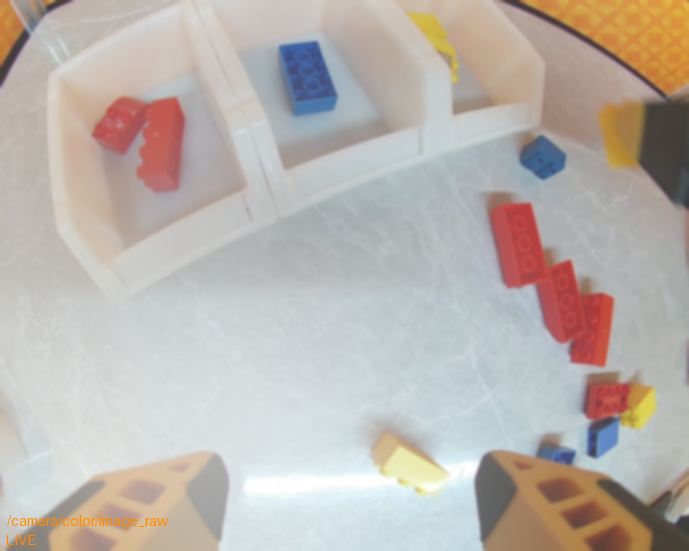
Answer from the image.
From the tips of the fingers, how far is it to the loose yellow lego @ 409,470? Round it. 15 cm
